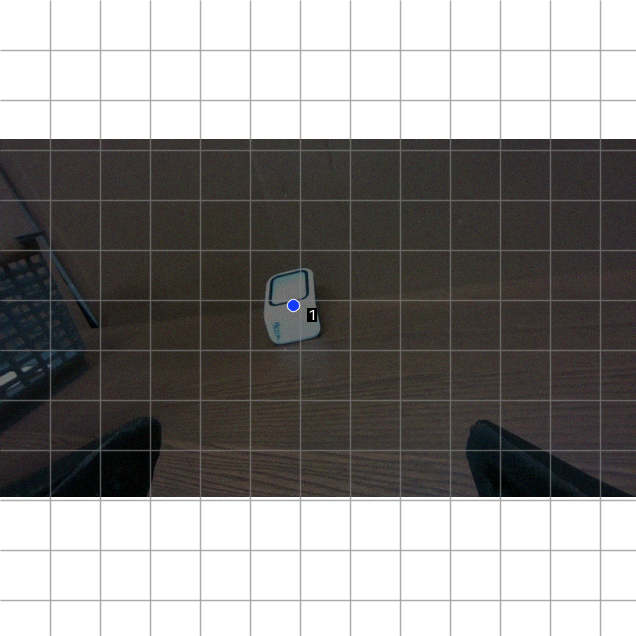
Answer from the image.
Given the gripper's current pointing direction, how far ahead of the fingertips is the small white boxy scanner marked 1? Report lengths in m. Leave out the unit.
0.421
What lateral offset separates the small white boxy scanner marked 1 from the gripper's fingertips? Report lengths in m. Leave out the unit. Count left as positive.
0.039
